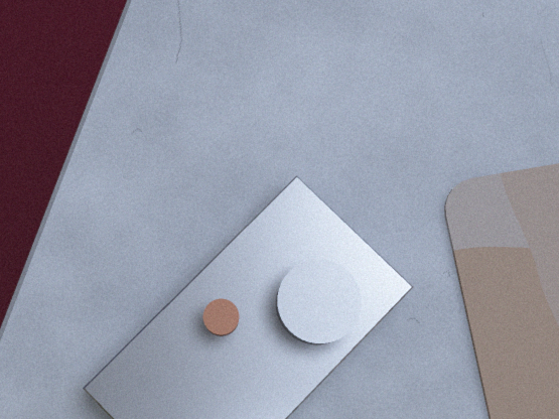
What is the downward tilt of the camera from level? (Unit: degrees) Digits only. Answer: 78
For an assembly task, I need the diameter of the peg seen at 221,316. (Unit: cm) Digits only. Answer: 1
